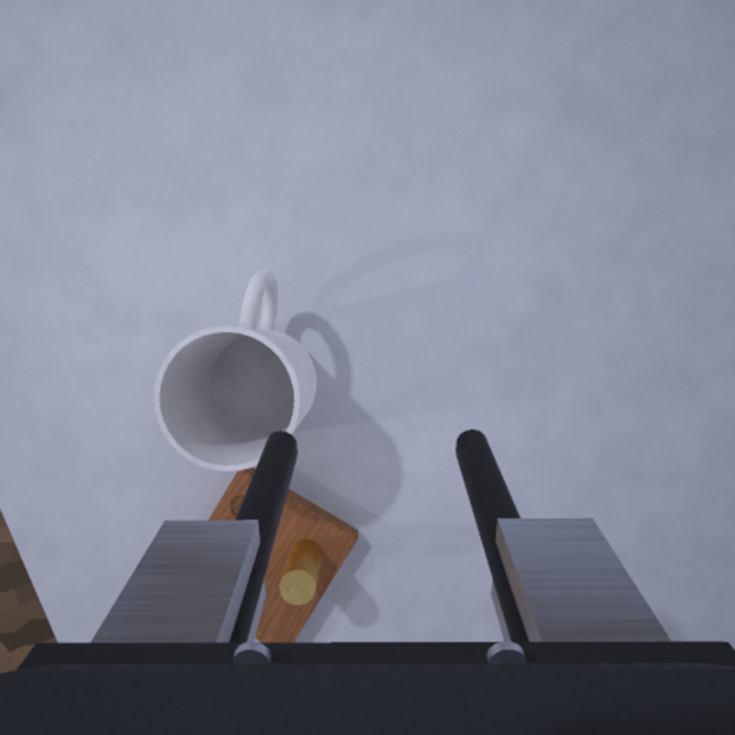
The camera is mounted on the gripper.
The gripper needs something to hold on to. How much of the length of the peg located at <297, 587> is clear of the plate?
Approx. 4.8 cm.

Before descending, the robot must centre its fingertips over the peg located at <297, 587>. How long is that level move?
Approx. 13.1 cm.

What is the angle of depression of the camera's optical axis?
Approx. 86 deg.

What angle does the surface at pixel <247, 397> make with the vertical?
Approx. 90 deg.

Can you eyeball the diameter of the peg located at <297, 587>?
Approx. 2.3 cm.

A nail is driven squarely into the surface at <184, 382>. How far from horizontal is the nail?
Approx. 0 deg.

